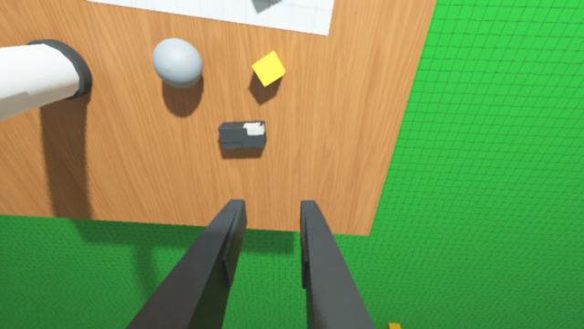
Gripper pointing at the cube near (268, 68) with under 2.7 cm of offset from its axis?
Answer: no
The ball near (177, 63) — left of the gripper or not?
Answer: yes
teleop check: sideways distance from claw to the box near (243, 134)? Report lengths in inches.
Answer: Looks like 3.0 in left.
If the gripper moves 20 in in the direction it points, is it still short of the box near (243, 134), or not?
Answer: no
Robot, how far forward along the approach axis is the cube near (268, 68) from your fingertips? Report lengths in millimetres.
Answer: 271 mm along the approach axis.
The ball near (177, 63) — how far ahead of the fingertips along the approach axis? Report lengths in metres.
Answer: The ball near (177, 63) is 0.246 m ahead.
